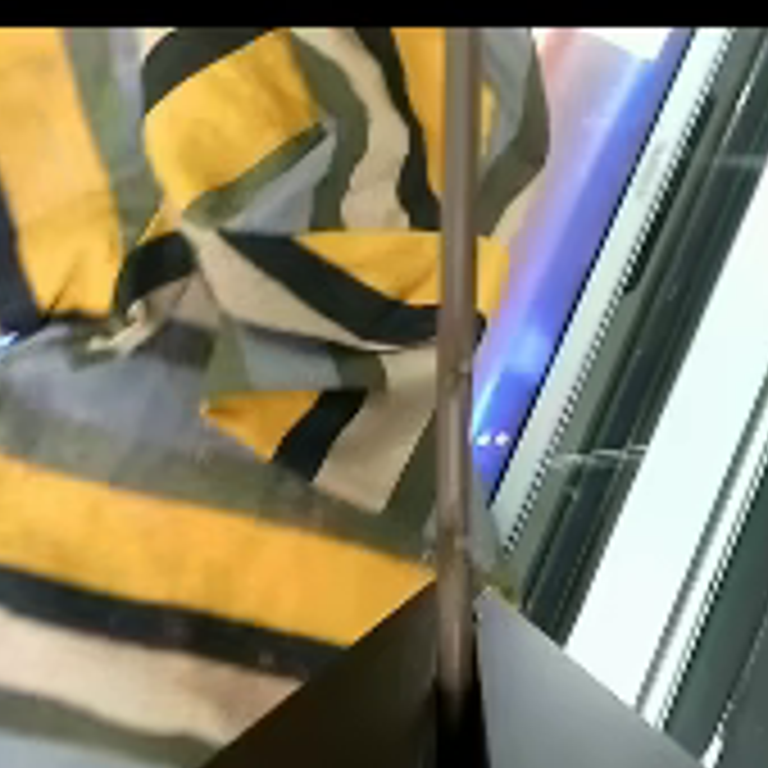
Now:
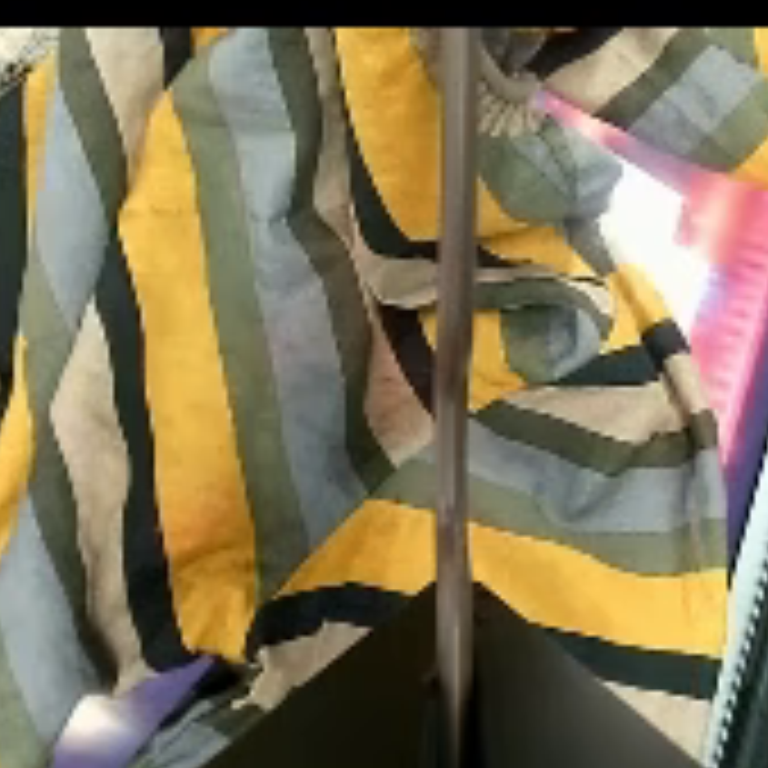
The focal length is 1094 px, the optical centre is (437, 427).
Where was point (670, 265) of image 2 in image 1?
out of view
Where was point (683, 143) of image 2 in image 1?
out of view
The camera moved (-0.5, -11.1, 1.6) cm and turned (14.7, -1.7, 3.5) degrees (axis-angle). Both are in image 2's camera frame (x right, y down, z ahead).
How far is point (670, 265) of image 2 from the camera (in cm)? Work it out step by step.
In image 1: out of view, so can't triangulate
Depth by eye ~ 42.2 cm
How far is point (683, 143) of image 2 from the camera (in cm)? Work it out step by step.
In image 1: out of view, so can't triangulate
Depth by eye ~ 42.8 cm
